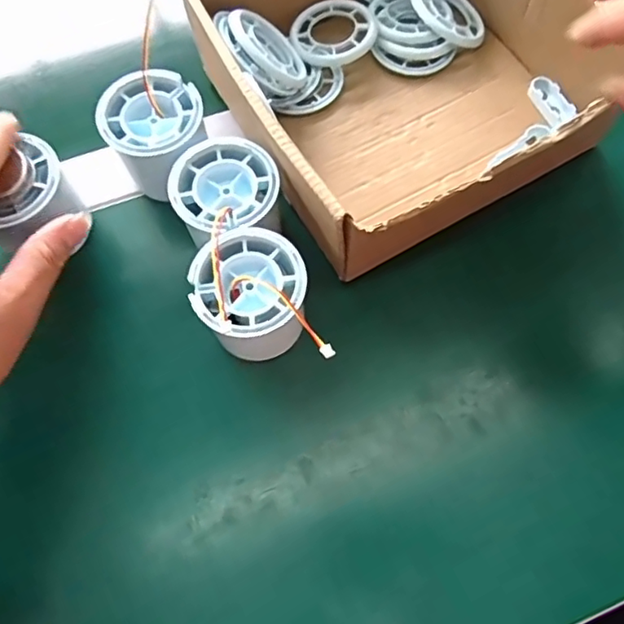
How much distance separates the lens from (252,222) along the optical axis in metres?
0.29

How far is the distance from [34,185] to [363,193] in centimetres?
17.8

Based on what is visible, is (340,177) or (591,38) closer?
(591,38)

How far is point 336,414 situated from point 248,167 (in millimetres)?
141

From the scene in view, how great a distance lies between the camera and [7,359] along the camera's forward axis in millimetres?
256

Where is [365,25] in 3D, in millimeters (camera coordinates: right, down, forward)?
(35, -186, 367)

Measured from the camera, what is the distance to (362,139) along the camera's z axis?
0.36 m

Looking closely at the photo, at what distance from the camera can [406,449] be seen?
0.30 metres

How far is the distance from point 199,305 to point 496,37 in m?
0.28

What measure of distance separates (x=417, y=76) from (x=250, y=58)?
0.377ft

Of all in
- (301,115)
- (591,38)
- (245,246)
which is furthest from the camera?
(301,115)

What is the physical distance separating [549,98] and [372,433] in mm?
240

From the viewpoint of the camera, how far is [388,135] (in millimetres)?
360

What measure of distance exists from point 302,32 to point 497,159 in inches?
6.04

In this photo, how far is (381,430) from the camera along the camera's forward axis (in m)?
0.30

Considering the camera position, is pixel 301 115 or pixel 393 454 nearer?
pixel 393 454

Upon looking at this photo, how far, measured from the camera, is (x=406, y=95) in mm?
370

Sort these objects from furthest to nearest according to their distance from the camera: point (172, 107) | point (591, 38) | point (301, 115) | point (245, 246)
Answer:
1. point (301, 115)
2. point (172, 107)
3. point (245, 246)
4. point (591, 38)

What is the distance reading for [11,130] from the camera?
0.29 metres

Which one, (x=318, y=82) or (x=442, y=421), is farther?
(x=318, y=82)

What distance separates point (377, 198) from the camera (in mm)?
345

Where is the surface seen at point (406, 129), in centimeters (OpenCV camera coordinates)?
(6.0, -11.6, 36.1)

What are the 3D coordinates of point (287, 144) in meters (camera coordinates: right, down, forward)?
(-0.011, -0.080, 0.276)
